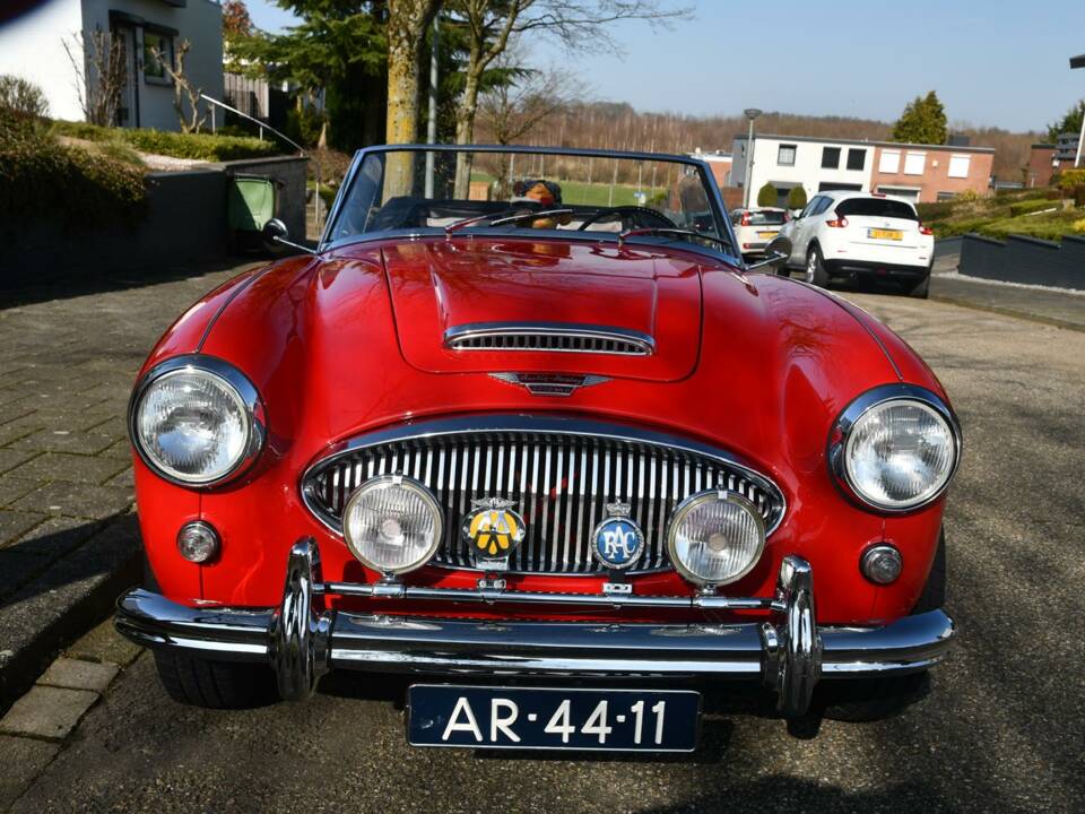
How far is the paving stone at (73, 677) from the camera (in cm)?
282.0
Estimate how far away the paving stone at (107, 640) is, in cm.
297.9
